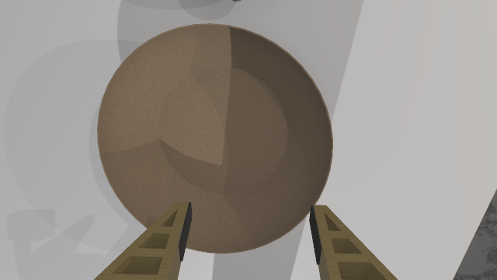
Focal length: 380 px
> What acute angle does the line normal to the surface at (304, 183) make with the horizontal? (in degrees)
Approx. 36 deg
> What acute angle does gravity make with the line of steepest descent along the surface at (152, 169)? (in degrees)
Approx. 45 deg
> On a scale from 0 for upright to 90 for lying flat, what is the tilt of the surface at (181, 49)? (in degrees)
Approx. 39 deg
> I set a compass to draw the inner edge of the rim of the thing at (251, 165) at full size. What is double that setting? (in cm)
Approx. 22 centimeters
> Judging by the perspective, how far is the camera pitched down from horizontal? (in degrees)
Approx. 73 deg
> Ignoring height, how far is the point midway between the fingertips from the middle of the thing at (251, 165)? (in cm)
Approx. 7 centimeters
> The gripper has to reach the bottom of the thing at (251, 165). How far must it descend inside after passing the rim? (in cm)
Approx. 6 centimeters
